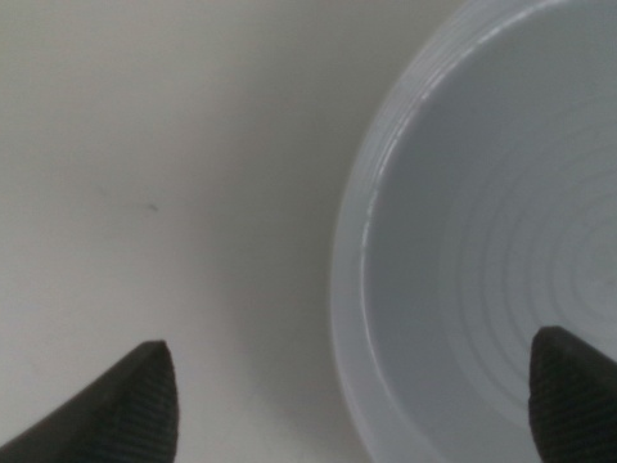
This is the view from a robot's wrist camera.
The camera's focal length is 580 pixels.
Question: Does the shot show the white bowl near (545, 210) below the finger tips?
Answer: No.

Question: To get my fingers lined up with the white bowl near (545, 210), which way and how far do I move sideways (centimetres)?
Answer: Right: 5.8 cm.

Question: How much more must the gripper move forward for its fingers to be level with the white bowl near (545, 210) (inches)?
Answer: ~2.5 in.

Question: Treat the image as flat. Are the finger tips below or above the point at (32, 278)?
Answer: Below.

